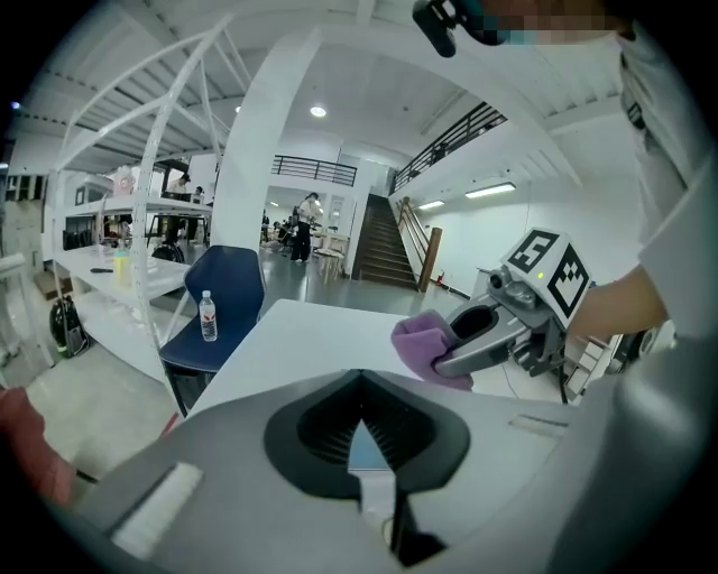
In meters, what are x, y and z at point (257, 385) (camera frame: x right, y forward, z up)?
(-0.186, 0.259, -0.182)

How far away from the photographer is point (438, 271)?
156.48 inches

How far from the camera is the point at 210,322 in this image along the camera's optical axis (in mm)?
567

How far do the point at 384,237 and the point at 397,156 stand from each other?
10.344ft

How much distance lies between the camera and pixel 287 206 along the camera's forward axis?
15.530ft

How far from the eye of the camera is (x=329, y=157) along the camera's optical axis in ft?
15.025

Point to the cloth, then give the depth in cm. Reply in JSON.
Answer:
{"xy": [420, 341], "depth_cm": 15.5}

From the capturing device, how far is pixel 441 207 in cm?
401.0

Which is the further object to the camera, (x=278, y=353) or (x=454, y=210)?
(x=454, y=210)

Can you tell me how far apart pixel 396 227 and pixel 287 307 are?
12.866ft

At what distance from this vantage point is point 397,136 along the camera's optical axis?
4.147 metres

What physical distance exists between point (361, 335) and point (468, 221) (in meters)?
3.897

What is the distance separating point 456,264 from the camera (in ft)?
11.319

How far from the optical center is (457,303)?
9.283 feet

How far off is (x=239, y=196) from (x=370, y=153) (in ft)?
17.610

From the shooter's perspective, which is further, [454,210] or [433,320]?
[454,210]

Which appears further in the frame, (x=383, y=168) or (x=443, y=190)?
(x=383, y=168)

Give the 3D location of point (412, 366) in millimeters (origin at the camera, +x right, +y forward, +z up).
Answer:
(57, 166, -85)
